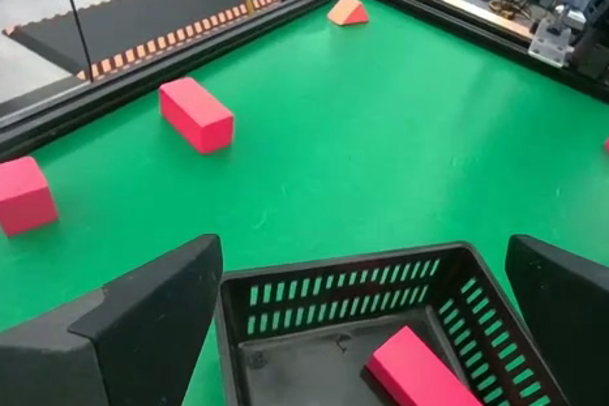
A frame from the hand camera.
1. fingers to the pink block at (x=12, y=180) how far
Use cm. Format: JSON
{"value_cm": 24.0}
